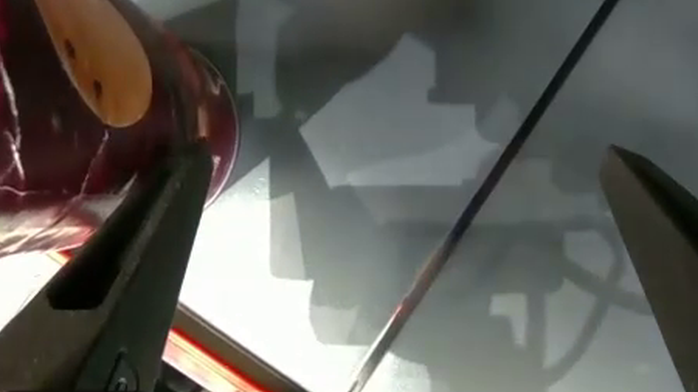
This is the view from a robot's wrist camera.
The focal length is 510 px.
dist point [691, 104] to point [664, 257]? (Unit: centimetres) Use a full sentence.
Going straight from point [691, 104] to point [664, 257] covers 12.3cm.

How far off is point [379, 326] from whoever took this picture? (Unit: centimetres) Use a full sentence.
The picture puts point [379, 326] at a depth of 18.5cm.

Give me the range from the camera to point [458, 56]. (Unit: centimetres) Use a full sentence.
Measured from the camera, point [458, 56] is 18.7cm away.

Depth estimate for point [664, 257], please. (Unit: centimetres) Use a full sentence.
In camera coordinates, point [664, 257] has a depth of 9.5cm.

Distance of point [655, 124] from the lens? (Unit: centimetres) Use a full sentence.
The estimated depth of point [655, 124] from the camera is 18.5cm.

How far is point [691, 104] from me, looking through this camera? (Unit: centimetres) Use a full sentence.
The depth of point [691, 104] is 18.5cm.

